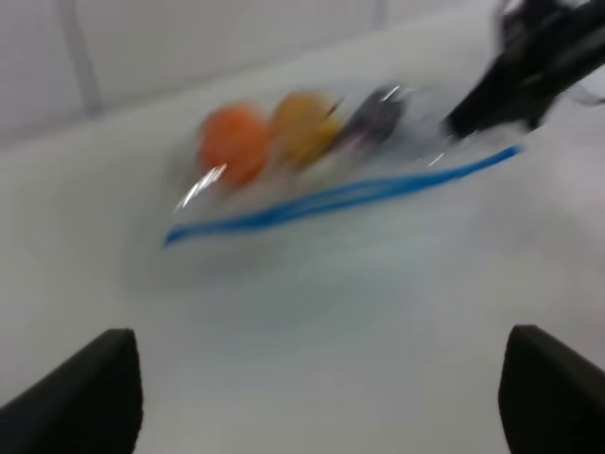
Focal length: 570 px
distance from camera to the surface at column 48, row 393 ... 94 millimeters
viewer distance to the surface at column 16, row 417 ... 87 millimeters
the surface at column 83, row 377 camera distance ... 98 millimeters
distance between the surface at column 83, row 377 and the surface at column 515, row 370 ... 81 millimeters
the surface at column 111, row 390 distance from lens ... 107 millimeters
viewer distance to the surface at column 515, row 370 ... 115 millimeters
Euclidean the surface at column 111, row 390–the surface at column 108, row 428 ... 7 millimeters
the surface at column 108, row 428 range from camera ... 107 millimeters
